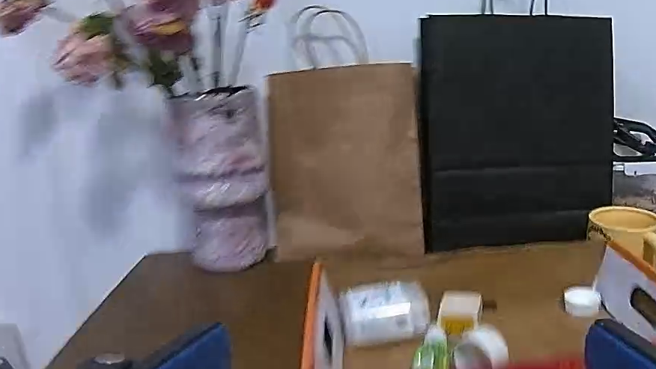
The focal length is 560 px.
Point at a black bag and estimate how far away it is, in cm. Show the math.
Position in the image: (515, 130)
Opposite edges: (416, 103), (613, 90)
Size in pixels = sqrt((613 - 416)^2 + (103 - 90)^2) = 197 px
Actual size: about 26.6 cm
Depth = focal length * actual size / size in pixels = 560 * 26.6 / 197 = 75.6 cm
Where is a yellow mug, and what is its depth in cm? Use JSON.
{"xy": [631, 239], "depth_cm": 62.4}
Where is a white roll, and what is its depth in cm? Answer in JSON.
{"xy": [481, 349], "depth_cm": 45.4}
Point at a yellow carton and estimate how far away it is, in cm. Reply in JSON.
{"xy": [459, 310], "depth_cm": 54.3}
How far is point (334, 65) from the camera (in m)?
0.789
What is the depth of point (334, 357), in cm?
47.3
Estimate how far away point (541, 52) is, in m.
0.701
